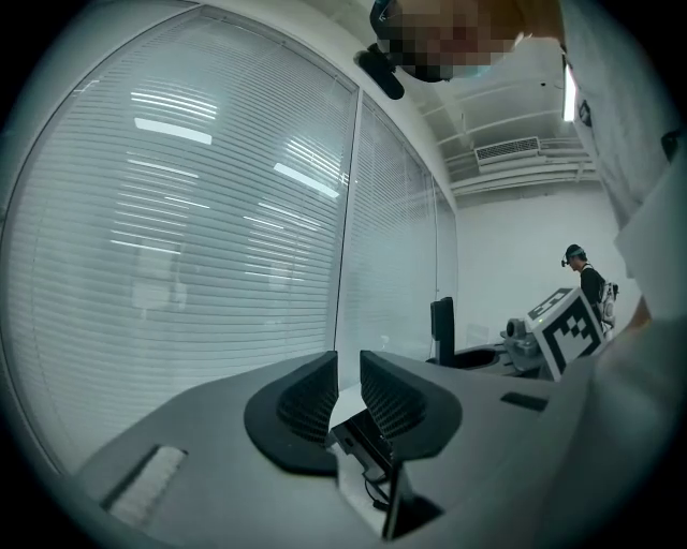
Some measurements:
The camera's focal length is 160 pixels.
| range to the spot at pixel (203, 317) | 28.7 cm |
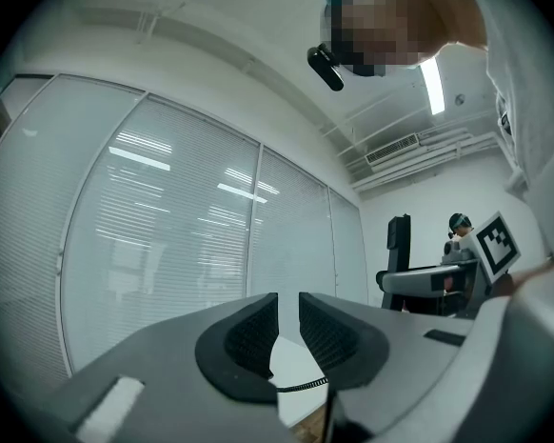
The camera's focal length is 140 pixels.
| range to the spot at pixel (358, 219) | 232.1 cm |
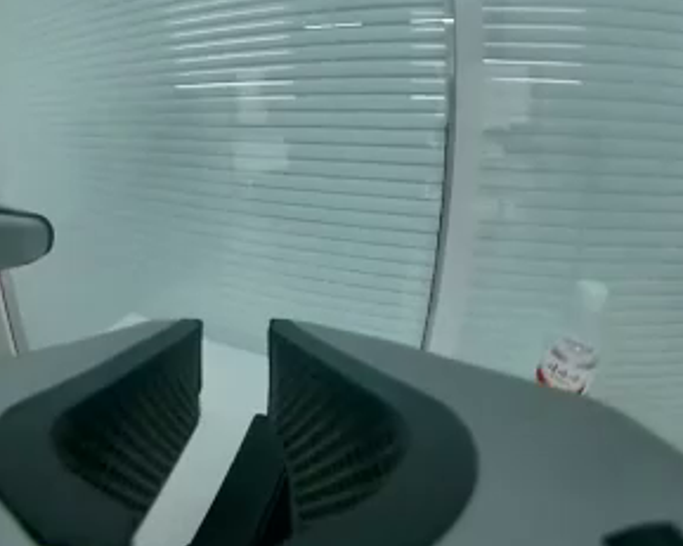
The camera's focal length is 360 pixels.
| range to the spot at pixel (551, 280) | 46.4 cm |
